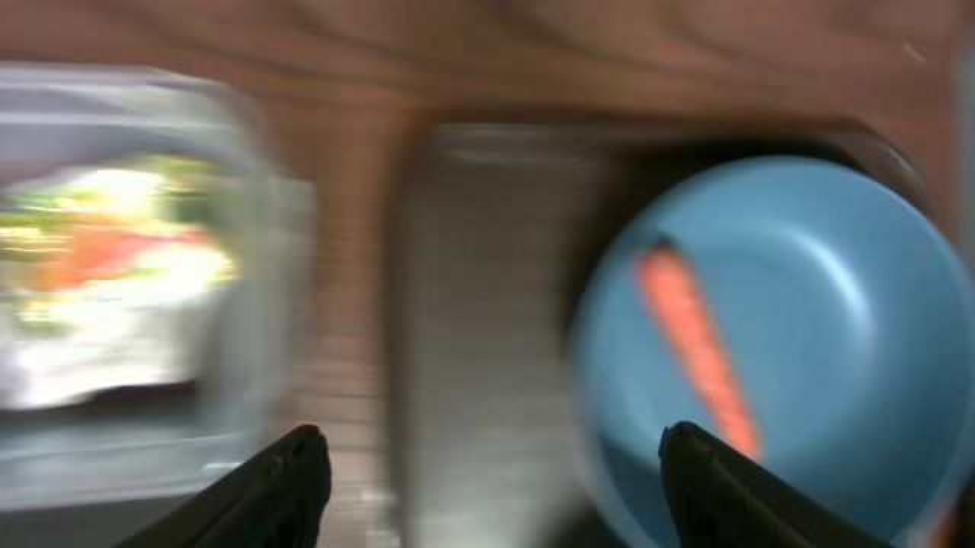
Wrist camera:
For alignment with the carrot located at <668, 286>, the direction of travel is right.
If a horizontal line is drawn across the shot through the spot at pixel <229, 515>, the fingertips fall above it.
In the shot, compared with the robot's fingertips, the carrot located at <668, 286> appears higher.
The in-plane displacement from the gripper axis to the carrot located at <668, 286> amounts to 9.0 centimeters to the right and 4.4 centimeters down.
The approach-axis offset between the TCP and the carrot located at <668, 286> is 15.2 centimeters.
